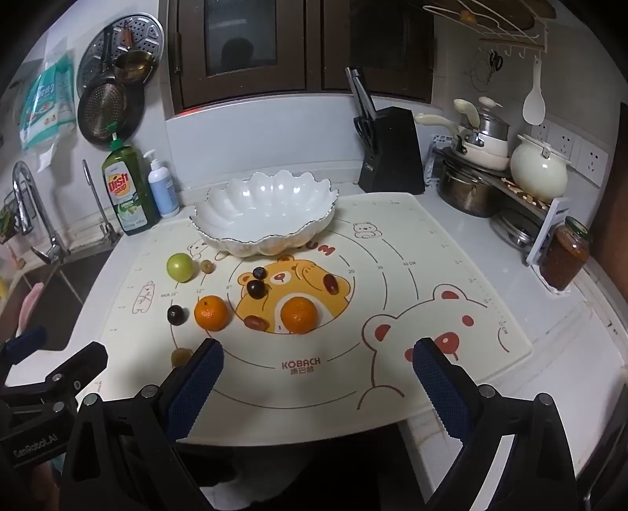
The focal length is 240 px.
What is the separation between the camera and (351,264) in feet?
1.295

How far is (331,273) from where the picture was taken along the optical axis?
35.6 centimetres

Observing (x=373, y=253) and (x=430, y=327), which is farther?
(x=373, y=253)

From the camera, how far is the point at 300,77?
49.3 cm

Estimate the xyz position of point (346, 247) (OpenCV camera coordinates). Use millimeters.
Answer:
(53, -41, 430)

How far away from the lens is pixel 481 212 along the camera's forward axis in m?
0.521

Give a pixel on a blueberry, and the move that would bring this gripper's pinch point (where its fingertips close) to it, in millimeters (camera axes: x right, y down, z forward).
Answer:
[258, 272], offset (-91, -34, 237)

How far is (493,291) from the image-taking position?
1.119 ft

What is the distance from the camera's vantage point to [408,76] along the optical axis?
520 millimetres

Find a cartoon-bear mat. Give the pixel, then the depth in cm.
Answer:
(431,251), 42.0 cm

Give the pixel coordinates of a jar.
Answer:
[565,254]

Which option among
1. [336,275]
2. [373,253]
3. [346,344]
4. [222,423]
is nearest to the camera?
[222,423]

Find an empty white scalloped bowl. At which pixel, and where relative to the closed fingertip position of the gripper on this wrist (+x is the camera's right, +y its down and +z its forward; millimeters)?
(265, 214), offset (-114, -160, 384)

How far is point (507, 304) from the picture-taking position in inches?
12.49

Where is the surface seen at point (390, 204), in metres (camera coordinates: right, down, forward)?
(0.178, -0.161, 0.556)

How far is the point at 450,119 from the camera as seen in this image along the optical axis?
55.6cm

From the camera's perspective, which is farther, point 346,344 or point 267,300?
point 267,300

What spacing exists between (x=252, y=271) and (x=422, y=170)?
1.614 feet

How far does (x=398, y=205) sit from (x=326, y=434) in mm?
509

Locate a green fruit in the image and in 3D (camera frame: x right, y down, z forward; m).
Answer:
(180, 266), at (-0.219, -0.006, 0.343)

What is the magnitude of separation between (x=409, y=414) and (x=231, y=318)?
256mm

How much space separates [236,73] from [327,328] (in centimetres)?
64.3
